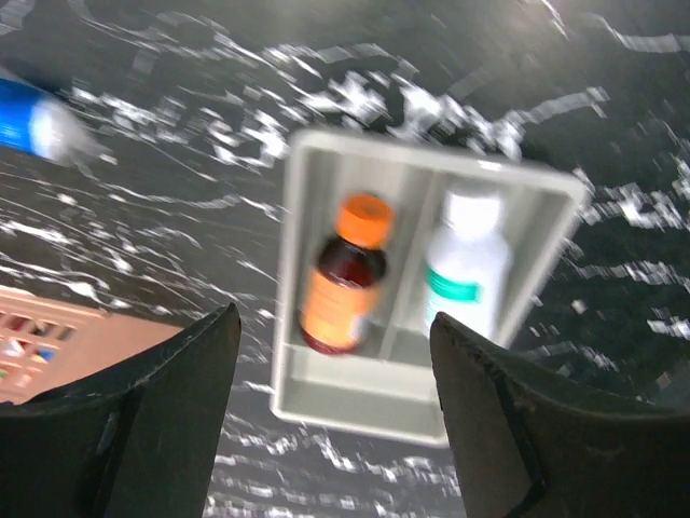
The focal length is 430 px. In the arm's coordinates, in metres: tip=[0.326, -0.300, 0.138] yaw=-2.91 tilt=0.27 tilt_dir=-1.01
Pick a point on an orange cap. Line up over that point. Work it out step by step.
Orange cap: at (364, 218)
Spot straight below the gripper: (351, 192)
Error right in the image ≈ 0.008 m
Error up in the image ≈ -0.008 m
Image right, in the arm's axes = (cos(yaw), sin(yaw)) = (cos(-2.91), sin(-2.91)) = (-0.973, -0.230)
Image up, in the arm's axes = (-sin(yaw), cos(yaw)) = (0.230, -0.973)
Move = error right × image right + error up × image up = 0.008 × (-0.973, -0.230) + (-0.008) × (0.230, -0.973) = (-0.010, 0.006) m
Target = tip + move = (0.326, -0.300) + (-0.010, 0.006) = (0.316, -0.294) m
Length of the move = √((-0.010)² + 0.006²) = 0.012 m
Lined up to begin with (within 0.02 m)? 0.012 < 0.02, so yes
